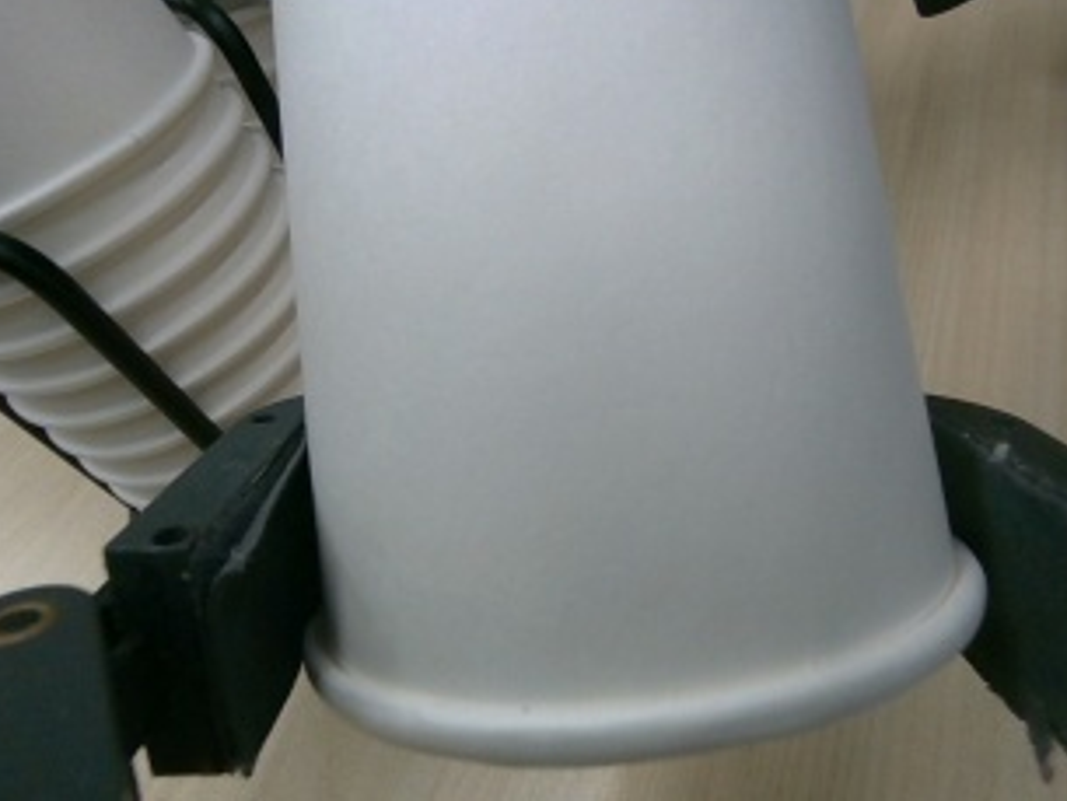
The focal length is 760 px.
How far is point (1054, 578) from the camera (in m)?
0.068
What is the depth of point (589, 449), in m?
0.063
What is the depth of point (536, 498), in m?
0.063
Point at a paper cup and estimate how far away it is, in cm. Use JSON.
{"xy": [589, 344], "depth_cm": 6.3}
